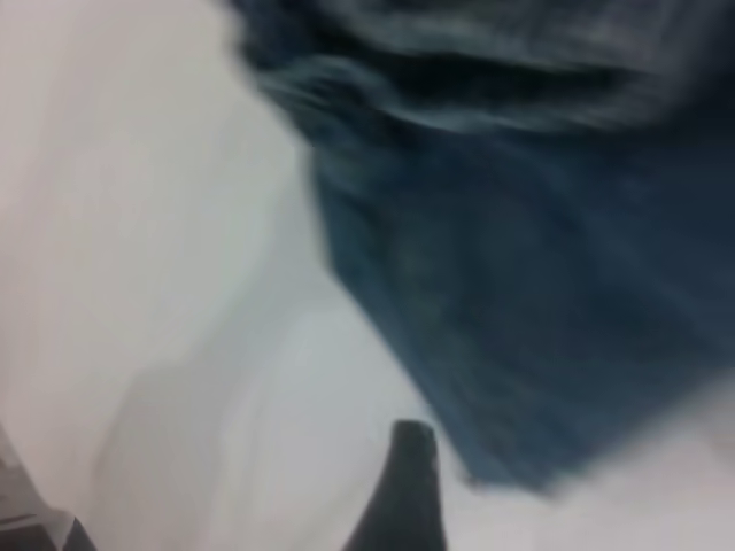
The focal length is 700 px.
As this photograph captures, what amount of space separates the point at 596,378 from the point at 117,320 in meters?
0.330

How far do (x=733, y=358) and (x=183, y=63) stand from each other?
342 mm

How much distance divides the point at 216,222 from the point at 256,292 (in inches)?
2.15

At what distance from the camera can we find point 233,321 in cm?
36.8

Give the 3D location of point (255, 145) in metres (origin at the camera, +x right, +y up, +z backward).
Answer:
(-0.055, 0.071, -0.364)

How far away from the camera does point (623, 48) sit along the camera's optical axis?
20.5 cm

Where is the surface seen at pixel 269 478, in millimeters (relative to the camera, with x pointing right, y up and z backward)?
(-45, -96, -342)

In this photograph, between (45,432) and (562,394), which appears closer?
(562,394)

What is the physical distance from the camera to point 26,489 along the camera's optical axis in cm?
53.3

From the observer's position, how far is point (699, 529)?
20.1 centimetres

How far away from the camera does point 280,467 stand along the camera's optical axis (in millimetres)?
336

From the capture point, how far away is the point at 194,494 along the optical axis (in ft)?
1.270

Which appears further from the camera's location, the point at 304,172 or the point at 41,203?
the point at 41,203

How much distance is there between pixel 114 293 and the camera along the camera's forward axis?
462mm

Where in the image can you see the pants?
(540,287)

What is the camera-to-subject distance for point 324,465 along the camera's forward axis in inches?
12.39

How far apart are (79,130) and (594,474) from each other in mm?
435

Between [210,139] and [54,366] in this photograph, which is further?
[54,366]
